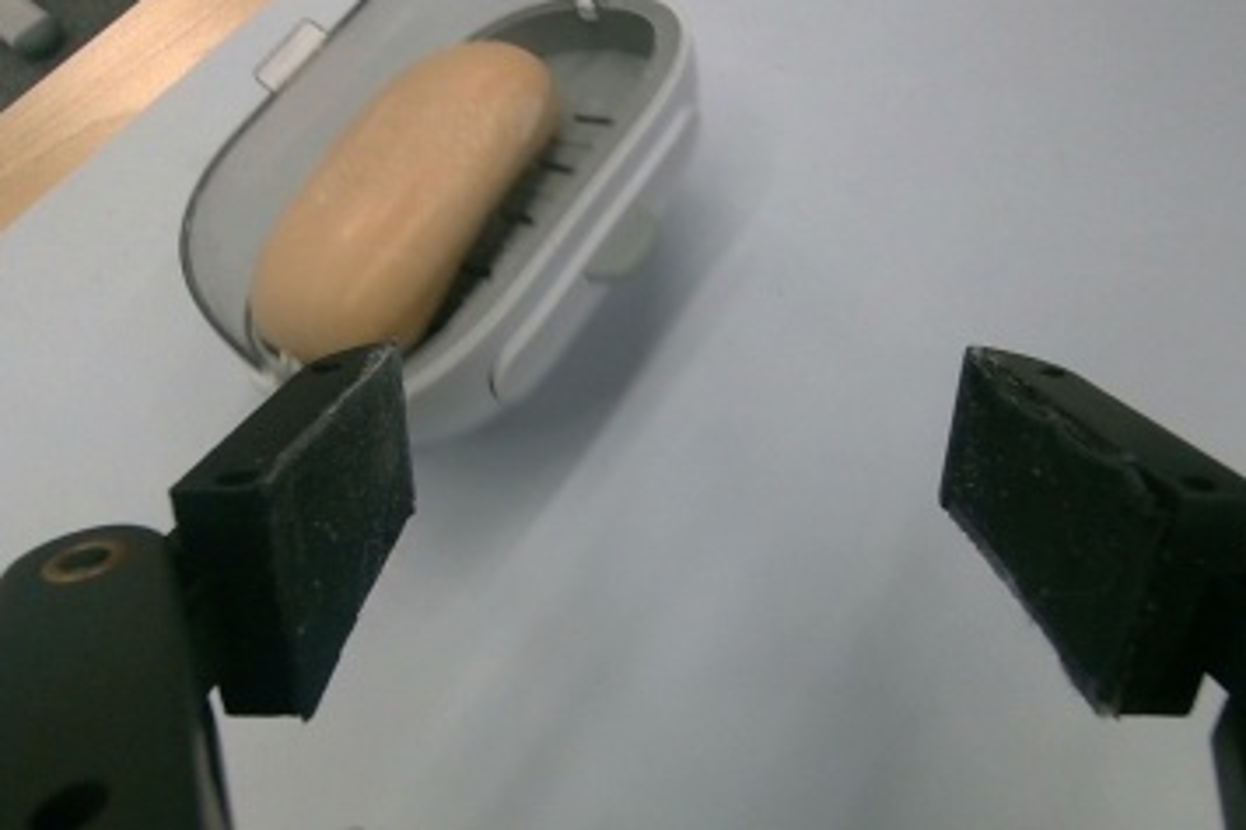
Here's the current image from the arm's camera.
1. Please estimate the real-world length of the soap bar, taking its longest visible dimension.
3.4 inches
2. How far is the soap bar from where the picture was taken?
6.4 inches
